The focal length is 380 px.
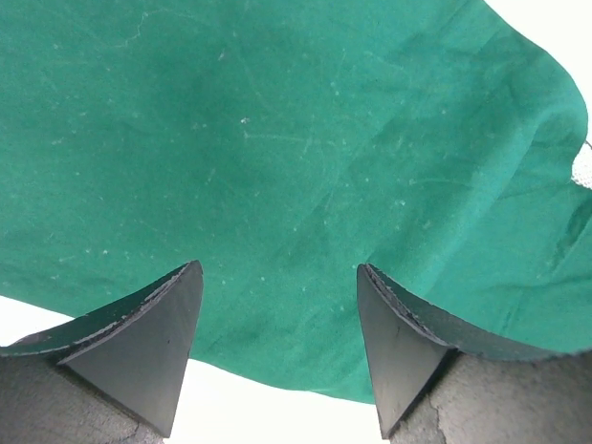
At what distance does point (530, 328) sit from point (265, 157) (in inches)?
13.50

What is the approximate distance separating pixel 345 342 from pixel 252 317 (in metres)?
0.073

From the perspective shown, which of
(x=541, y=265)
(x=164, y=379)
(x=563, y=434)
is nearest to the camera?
(x=563, y=434)

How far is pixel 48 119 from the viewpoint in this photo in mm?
196

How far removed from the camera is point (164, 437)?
0.356ft

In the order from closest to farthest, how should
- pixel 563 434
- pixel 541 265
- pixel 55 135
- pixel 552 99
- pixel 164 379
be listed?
pixel 563 434
pixel 164 379
pixel 55 135
pixel 552 99
pixel 541 265

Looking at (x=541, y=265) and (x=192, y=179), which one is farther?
(x=541, y=265)

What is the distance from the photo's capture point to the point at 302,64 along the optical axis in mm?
226

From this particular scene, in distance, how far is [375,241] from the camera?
0.867ft

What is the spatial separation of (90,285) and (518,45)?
1.014 feet

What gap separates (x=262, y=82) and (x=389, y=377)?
181 mm

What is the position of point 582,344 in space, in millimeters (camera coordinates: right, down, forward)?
(294, 125, 381)

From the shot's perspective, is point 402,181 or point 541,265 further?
point 541,265

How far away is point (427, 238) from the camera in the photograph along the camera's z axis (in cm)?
25.2

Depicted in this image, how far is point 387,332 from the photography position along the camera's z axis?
0.335 ft

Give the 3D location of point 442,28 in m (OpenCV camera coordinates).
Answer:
(0.090, -0.119, 0.230)

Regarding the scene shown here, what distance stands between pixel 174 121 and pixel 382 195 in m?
0.141

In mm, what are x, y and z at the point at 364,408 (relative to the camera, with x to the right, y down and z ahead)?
(78, 210, 420)

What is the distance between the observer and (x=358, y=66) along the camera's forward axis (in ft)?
0.764

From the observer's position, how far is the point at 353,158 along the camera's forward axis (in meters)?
0.254

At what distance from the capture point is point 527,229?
0.352 meters

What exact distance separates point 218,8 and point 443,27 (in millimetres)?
135

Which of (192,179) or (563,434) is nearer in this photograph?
(563,434)
